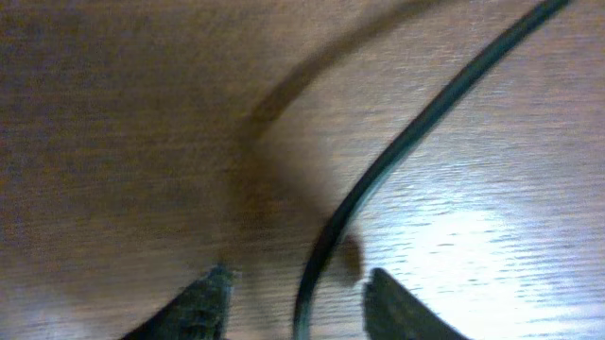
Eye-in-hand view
the surface at 220,300 depth from viewpoint: 8.6cm
dist the surface at 161,267 to the surface at 102,310: 2.5cm
farther-by the surface at 459,311 vs the surface at 233,138: 2.2cm
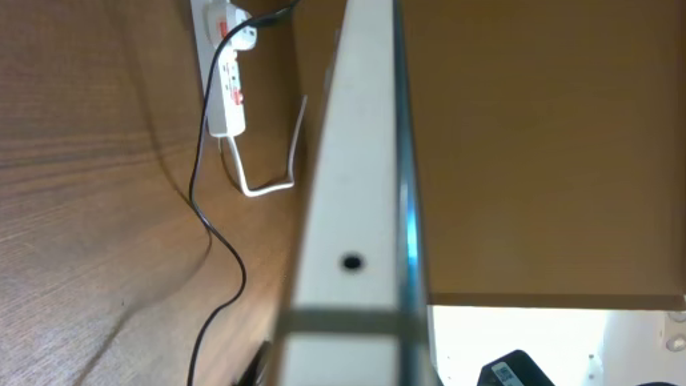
the surface at 169,85 depth from viewpoint: 46.4cm
dist the surface at 169,85 to the surface at 497,305: 79.9cm
farther-by the surface at 581,36 vs the surface at 35,314: 50.7cm
